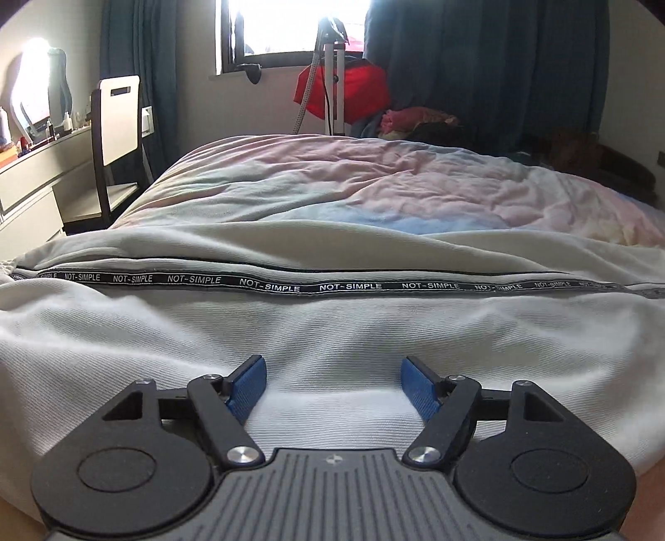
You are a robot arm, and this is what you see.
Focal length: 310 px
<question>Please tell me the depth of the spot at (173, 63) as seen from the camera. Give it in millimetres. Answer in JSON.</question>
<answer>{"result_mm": 1189}</answer>
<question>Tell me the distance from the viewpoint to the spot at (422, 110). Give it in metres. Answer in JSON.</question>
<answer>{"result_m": 1.260}</answer>
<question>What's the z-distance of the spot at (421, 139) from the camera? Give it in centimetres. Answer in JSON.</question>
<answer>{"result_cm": 105.8}</answer>
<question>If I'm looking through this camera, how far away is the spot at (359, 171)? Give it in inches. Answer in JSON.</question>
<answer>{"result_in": 18.7}</answer>
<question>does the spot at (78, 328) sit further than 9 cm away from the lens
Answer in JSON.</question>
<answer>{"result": true}</answer>
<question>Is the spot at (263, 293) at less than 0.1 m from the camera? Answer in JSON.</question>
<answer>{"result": false}</answer>
